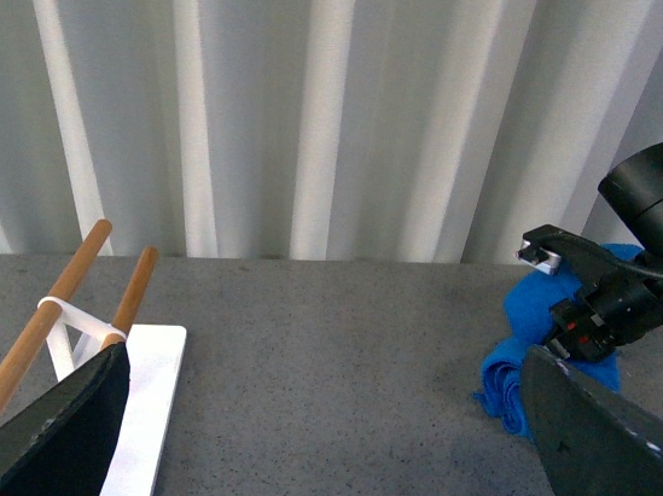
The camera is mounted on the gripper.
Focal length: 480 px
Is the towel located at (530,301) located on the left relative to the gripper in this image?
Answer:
no
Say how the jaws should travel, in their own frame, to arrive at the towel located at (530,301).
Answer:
right 0.207m, down 0.161m, forward 0.257m
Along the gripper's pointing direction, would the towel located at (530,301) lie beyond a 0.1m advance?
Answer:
yes
